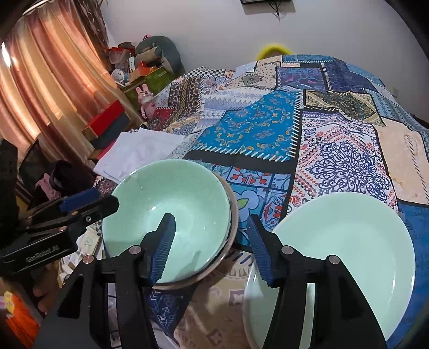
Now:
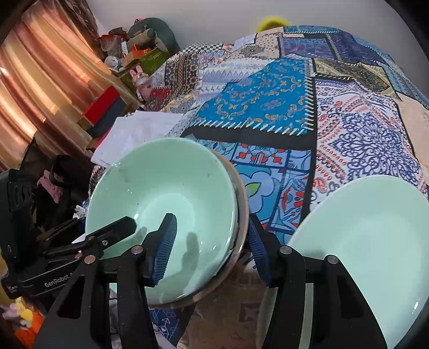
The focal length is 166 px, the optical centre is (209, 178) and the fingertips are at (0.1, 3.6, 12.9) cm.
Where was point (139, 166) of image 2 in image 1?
[151, 181]
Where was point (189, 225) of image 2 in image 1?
[187, 228]
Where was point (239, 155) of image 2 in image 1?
[233, 176]
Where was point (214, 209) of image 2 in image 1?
[210, 216]
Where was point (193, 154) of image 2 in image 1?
[197, 173]
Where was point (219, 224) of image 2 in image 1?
[214, 227]
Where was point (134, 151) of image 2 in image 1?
[146, 166]
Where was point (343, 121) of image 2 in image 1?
[320, 149]
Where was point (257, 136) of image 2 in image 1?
[248, 161]
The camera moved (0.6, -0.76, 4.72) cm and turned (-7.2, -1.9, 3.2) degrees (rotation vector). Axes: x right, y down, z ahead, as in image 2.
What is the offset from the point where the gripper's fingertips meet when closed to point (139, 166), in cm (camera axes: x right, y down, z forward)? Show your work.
Match in image 1: (151, 181)
Lens distortion: too large to triangulate
Depth ≈ 16.6 cm
Right of the camera ≈ -7.5 cm
Down from the camera ≈ -1.3 cm
Offset = (right, down, depth) - fingertips = (-7.5, -1.3, 16.6) - (0.1, 3.6, 12.9) = (-7.6, -4.9, 3.7) cm
Between the fingers? no
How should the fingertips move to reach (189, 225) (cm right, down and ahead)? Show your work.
Match in image 1: (187, 228)
Lens distortion: small
Corrected for the turn = (187, 228) rotated by (7.2, 1.9, -3.2) degrees = (195, 207)
Shift in y = 207 - 225 = -18 px
Pixels from centre = 207 - 178 = 29 px
Depth = (focal length * move down - pixels from centre * move ahead) / shift = (166 * (-0.76) - 29 * 4.72) / (-18) = (-126.16 - 136.88) / (-18) = -263.04 / (-18) = 14.6 cm
Right of the camera ≈ -1.9 cm
Down from the camera ≈ 4.3 cm
Offset = (right, down, depth) - fingertips = (-1.9, 4.3, 14.6) - (0.1, 3.6, 12.9) = (-2.0, 0.7, 1.7) cm
Between the fingers? maybe
